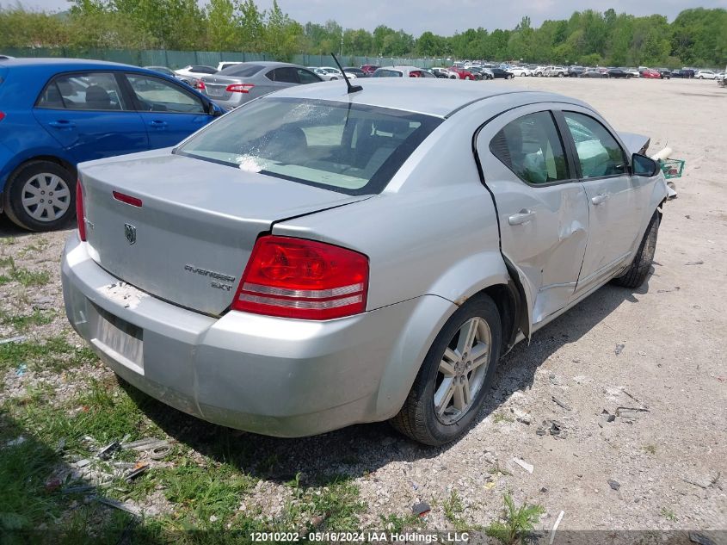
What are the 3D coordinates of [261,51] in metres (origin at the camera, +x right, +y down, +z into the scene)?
(-10.07, -21.75, 58.53)

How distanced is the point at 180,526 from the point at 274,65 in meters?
15.2

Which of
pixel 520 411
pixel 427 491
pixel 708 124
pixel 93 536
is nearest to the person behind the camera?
pixel 93 536

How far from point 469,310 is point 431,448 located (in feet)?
2.37

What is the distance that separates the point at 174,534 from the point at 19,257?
12.9 ft

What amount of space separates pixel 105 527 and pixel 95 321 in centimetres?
89

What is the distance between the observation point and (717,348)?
4.32m

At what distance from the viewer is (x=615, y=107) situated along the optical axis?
26.4 m

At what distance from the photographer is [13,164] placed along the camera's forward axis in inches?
221

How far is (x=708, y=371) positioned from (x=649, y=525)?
5.99ft

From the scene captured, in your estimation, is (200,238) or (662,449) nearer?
(200,238)

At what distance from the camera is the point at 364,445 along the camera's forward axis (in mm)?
2926

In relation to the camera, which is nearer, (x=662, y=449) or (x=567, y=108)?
(x=662, y=449)

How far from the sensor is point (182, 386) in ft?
7.63

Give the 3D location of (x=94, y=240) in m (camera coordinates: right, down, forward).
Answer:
(-1.29, -0.15, 2.84)

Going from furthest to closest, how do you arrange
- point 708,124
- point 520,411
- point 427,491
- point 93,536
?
point 708,124 > point 520,411 > point 427,491 > point 93,536

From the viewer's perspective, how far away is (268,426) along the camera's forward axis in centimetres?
230

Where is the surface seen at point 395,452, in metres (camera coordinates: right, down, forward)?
(0.15, 0.87, 2.89)

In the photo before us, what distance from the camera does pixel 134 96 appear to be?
666 cm

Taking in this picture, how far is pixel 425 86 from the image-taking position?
3.60 metres

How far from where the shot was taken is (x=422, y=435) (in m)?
2.78

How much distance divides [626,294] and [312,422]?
3954 mm

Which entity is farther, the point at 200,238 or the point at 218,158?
the point at 218,158
